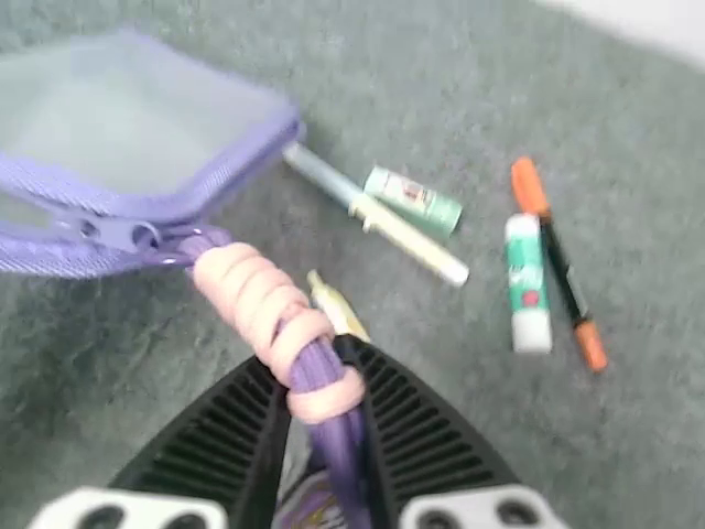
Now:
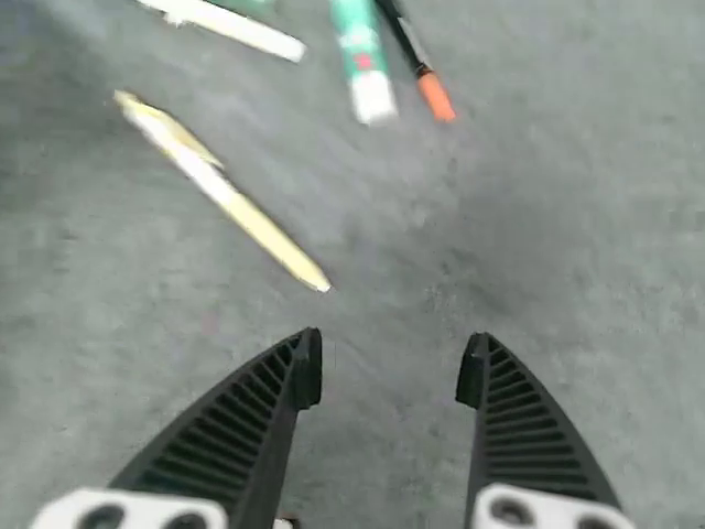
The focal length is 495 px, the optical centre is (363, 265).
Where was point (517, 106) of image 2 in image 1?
[670, 371]
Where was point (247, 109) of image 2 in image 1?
[412, 313]
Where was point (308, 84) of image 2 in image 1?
[471, 303]
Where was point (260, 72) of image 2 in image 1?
[431, 283]
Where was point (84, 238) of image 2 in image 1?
hidden
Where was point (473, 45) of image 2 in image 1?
[630, 304]
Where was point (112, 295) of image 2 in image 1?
hidden
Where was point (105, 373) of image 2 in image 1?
out of view
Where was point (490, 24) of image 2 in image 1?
[649, 289]
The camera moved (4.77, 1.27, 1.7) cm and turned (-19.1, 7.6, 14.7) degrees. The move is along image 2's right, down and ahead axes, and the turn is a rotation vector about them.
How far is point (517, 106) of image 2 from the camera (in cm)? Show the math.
In image 1: (670, 371)
Lens distortion: small
With the camera's turn undone = (670, 371) rotated by (19.1, -7.6, -14.7) degrees = (583, 136)
Disparity in x = 583 - 517 = 66 px
Pixels from centre = 583 - 363 = 220 px
Depth = (focal length × move right - pixels from centre × move ahead) / disparity = (495 × 4.77 - 220 × 1.7) / 66 = (2361.15 - 374) / 66 = 1987.15 / 66 = 30.1 cm
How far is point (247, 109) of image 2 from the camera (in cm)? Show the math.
In image 1: (412, 313)
Lens distortion: small
With the camera's turn undone = (412, 313) rotated by (19.1, -7.6, -14.7) degrees = (336, 141)
Disparity in x = 336 - 247 = 89 px
Pixels from centre = 336 - 363 = -27 px
Depth = (focal length × move right - pixels from centre × move ahead) / disparity = (495 × 4.77 - (-27) × 1.7) / 89 = (2361.15 - (-45.9)) / 89 = 2407.05 / 89 = 27.0 cm
